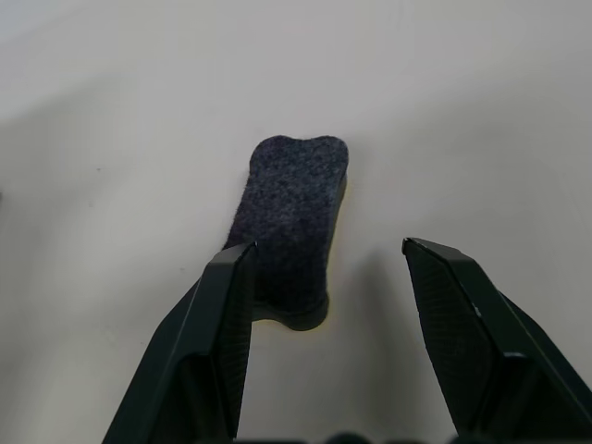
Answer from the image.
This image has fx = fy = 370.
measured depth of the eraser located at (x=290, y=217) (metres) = 0.124
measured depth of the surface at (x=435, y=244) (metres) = 0.094
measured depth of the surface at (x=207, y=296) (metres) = 0.070
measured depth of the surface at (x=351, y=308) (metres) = 0.116
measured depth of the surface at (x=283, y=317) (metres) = 0.112
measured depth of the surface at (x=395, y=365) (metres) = 0.100
